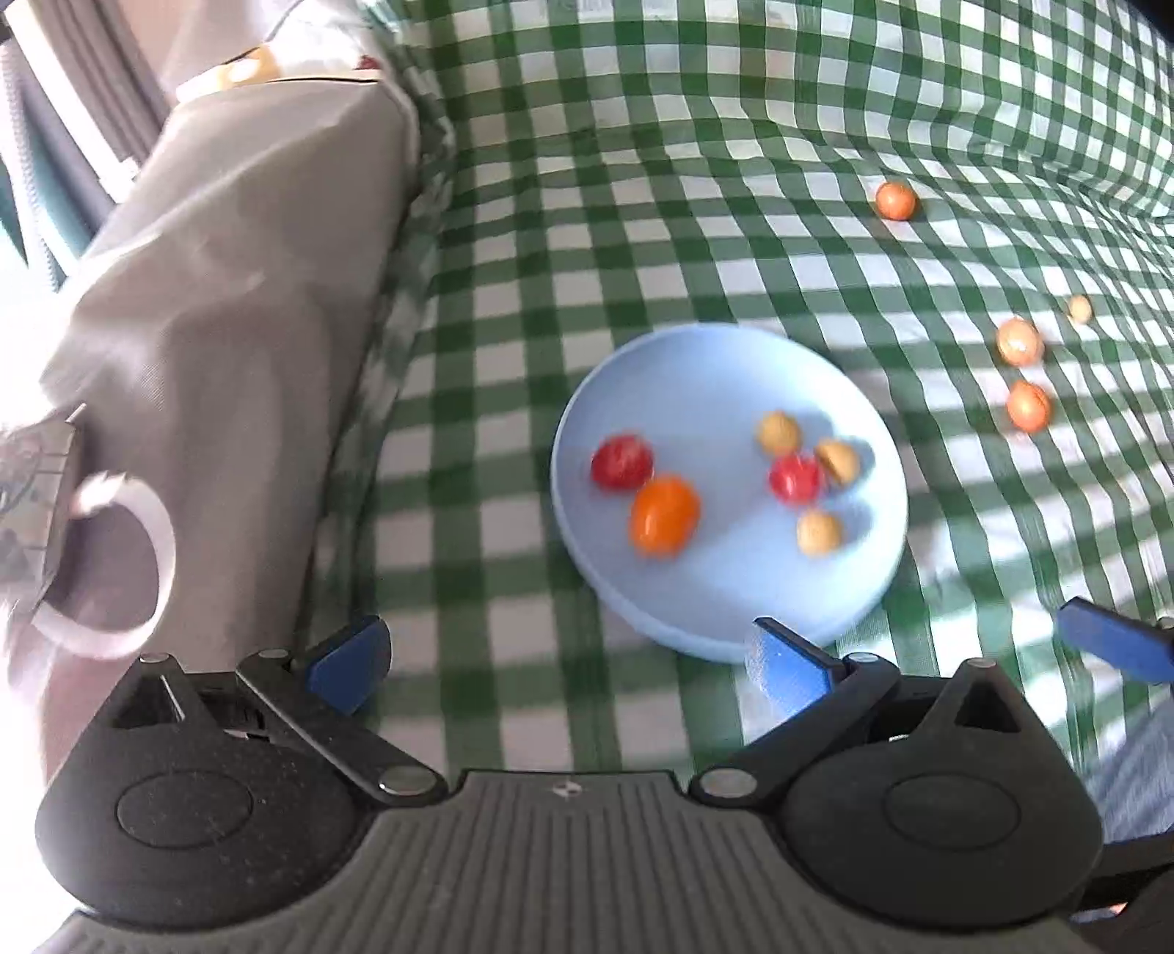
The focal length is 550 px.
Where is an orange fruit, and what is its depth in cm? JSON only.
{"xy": [664, 514], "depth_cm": 26.3}
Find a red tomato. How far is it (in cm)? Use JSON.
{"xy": [621, 462], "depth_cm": 28.2}
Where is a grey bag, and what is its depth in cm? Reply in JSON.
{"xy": [242, 330], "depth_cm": 21.8}
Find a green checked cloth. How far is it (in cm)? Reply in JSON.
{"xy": [660, 220], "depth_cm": 40.1}
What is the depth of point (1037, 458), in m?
0.290
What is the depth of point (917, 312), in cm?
35.1
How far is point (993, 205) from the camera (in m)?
0.404
